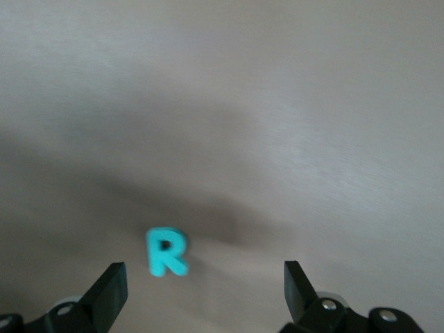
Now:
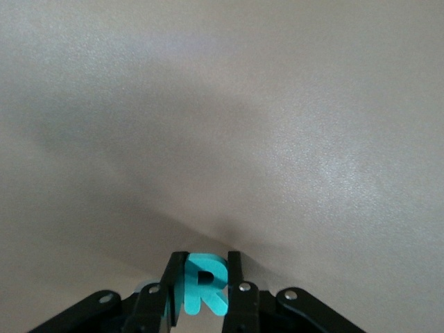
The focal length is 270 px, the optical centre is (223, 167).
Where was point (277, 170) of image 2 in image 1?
[244, 158]
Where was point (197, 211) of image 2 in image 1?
[180, 194]
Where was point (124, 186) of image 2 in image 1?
[119, 176]
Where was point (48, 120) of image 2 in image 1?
[54, 123]
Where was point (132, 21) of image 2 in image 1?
[119, 39]
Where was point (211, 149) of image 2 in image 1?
[189, 142]
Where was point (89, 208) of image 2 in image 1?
[91, 195]
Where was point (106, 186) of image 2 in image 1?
[104, 177]
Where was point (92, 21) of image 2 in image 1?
[87, 41]
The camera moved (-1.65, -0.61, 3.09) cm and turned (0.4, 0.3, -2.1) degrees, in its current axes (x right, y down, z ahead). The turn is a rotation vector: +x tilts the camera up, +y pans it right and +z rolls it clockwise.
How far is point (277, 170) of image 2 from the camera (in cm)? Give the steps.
Match in image 1: (244, 158)
Lens distortion: small
Corrected for the turn = (244, 158) rotated by (-0.4, -0.3, 2.1) degrees = (243, 161)
Parallax in x = 243 - 277 = -34 px
Pixels from centre = 243 - 223 = 20 px
Depth = (focal length × move right - pixels from centre × move ahead) / parallax = (270 × (-1.65) - 20 × 3.09) / (-34) = (-445.5 - 61.8) / (-34) = -507.3 / (-34) = 14.9 cm
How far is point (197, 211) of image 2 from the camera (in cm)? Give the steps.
Match in image 1: (180, 194)
Lens distortion: small
Corrected for the turn = (180, 194) rotated by (-0.4, -0.3, 2.1) degrees = (178, 194)
Parallax in x = 178 - 197 = -19 px
Pixels from centre = 178 - 223 = -45 px
Depth = (focal length × move right - pixels from centre × move ahead) / parallax = (270 × (-1.65) - (-45) × 3.09) / (-19) = (-445.5 - (-139.05)) / (-19) = -306.45 / (-19) = 16.1 cm
